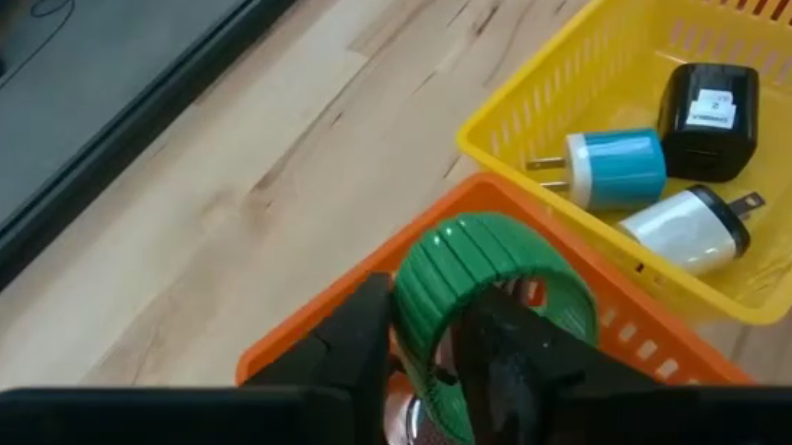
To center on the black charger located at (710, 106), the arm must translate right.
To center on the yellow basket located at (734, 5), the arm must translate right.
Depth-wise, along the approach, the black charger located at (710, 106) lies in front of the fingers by 9.1 centimeters.
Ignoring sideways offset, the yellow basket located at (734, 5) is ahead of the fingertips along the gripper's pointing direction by 12.9 centimeters.
